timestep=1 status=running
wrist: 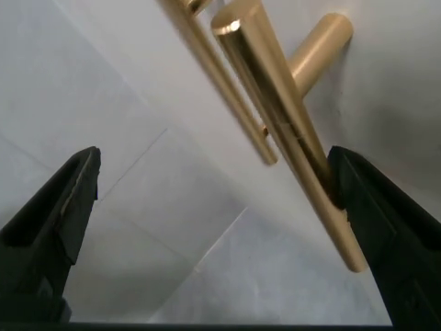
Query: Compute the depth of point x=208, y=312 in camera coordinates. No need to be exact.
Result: 81 centimeters.
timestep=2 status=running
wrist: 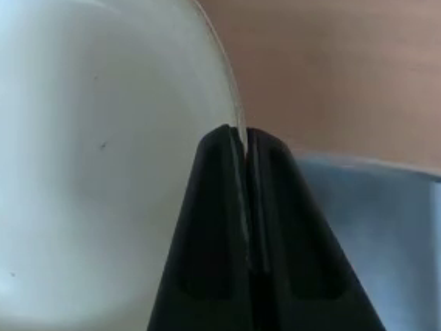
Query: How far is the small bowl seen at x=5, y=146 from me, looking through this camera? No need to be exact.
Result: 18 centimeters.
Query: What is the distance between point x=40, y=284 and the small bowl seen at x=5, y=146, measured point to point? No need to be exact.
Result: 5 centimeters.
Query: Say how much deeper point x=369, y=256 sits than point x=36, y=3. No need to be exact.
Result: 72 centimeters.
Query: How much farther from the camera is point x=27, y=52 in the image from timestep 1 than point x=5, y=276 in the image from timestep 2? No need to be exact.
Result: 23 centimeters.
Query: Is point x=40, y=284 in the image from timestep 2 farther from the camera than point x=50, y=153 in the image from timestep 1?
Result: No.
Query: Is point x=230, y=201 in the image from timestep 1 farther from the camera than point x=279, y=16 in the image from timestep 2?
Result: Yes.
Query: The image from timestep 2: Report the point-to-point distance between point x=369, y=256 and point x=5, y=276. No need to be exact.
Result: 80 centimeters.
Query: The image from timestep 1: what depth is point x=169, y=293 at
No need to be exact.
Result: 80 centimeters.
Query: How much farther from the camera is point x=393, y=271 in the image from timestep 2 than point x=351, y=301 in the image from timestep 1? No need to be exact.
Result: 24 centimeters.
